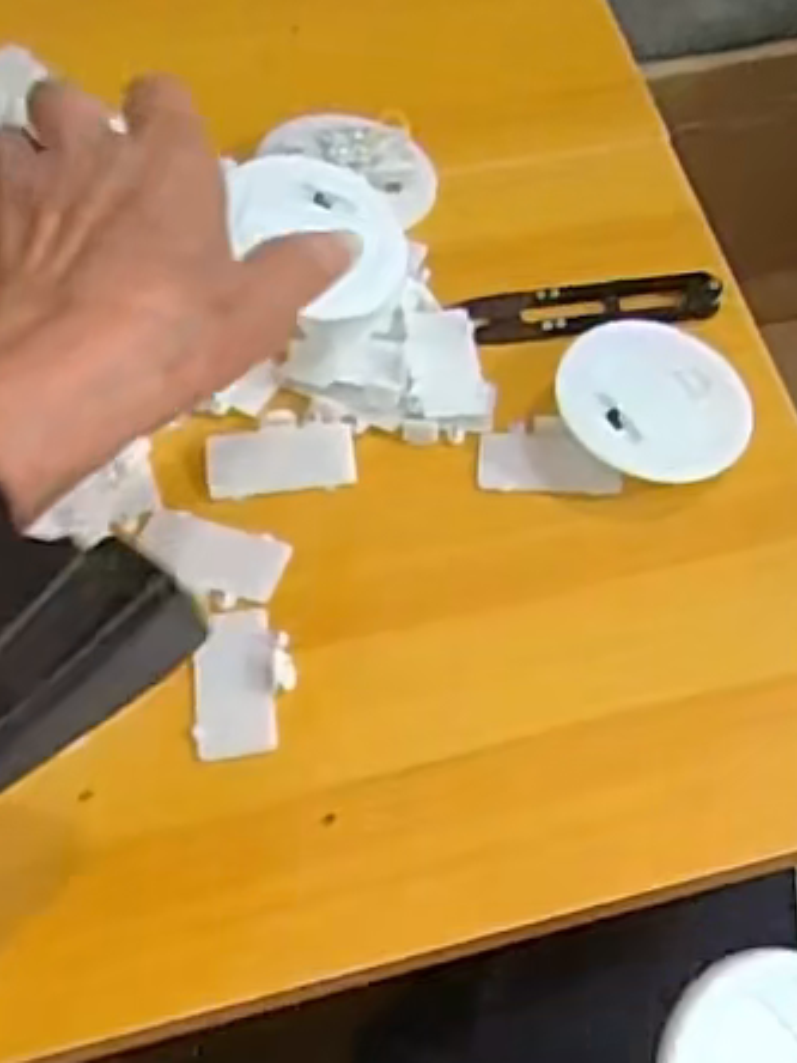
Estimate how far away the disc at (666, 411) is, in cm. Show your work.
Edge pixels: (555, 401), (752, 401)
Actual span ≈ 6.7 cm
Span in pixels = 752 - 555 = 197 px
Focal length ≈ 1340 px
Depth = focal length · actual span / span in pixels = 1340 · 6.7 / 197 = 45.6 cm
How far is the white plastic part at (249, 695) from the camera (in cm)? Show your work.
Edge pixels: (244, 608), (242, 758)
Actual span ≈ 4.5 cm
Span in pixels = √((244 - 242)² + (758 - 608)²) = 150 px
Depth = focal length · actual span / span in pixels = 1340 · 4.5 / 150 = 40.2 cm
